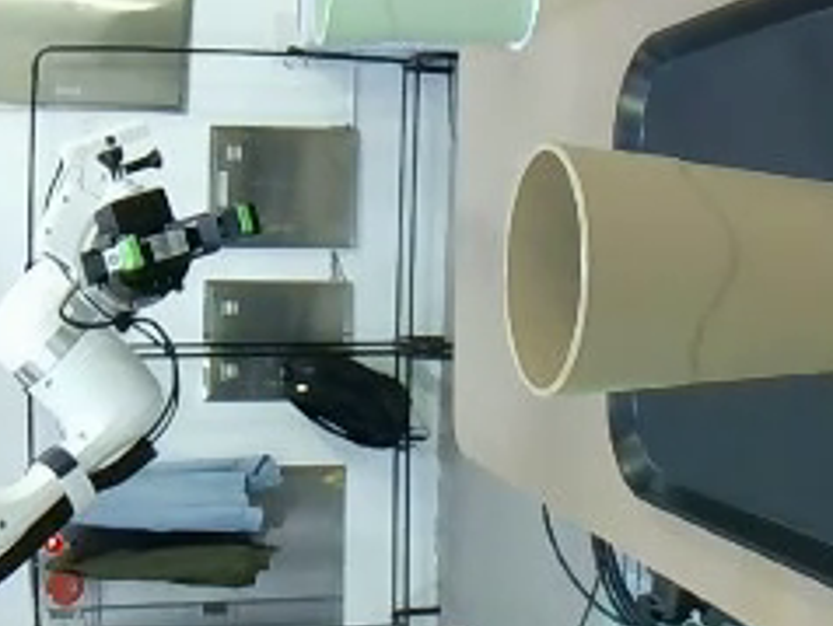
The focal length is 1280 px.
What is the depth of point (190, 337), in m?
4.033
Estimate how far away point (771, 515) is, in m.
0.602
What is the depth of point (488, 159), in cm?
104.6
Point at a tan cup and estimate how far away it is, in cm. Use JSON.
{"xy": [659, 271], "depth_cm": 39.7}
